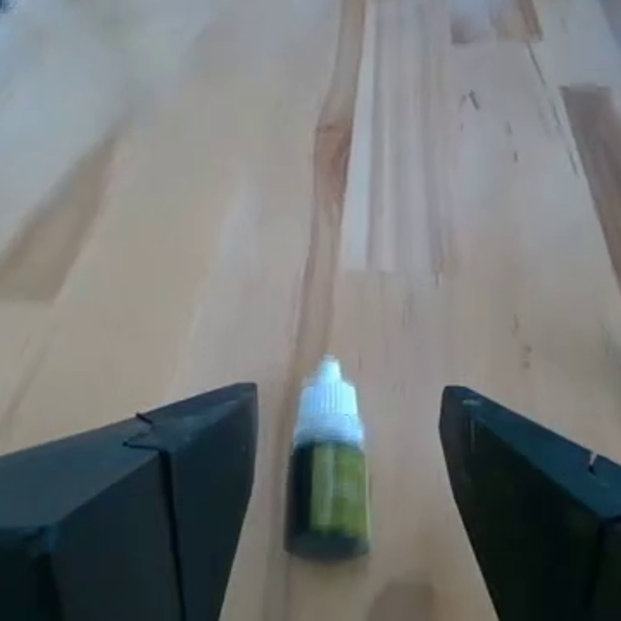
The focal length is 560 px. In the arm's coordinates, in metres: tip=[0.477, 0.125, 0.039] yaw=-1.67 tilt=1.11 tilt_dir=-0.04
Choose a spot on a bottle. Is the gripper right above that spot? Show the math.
Bottle: pixel (325, 483)
Spot straight below the gripper: (364, 481)
Gap right in the image ≈ -0.009 m
Gap up in the image ≈ -0.002 m
Image right, in the arm's axes = (cos(yaw), sin(yaw)) = (cos(-1.67), sin(-1.67)) = (-0.099, -0.995)
Image up, in the arm's axes = (-sin(yaw), cos(yaw)) = (0.995, -0.099)
Move = gap right × image right + gap up × image up = -0.009 × (-0.099, -0.995) + (-0.002) × (0.995, -0.099) = (-0.001, 0.009) m
New position = tip + move = (0.477, 0.125) + (-0.001, 0.009) = (0.476, 0.134) m
Distance to move = √((-0.001)² + 0.009²) = 0.009 m
Lined up (within 0.02 m)? 0.009 < 0.02, so yes
